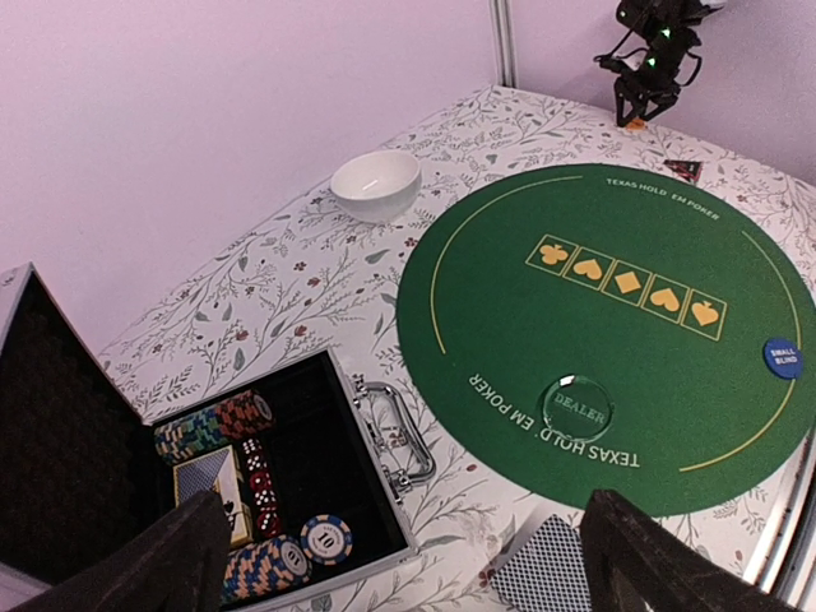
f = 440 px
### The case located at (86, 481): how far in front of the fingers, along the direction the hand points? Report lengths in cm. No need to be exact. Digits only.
10

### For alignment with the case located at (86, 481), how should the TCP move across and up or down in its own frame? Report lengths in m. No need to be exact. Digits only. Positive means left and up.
0.23, -0.13

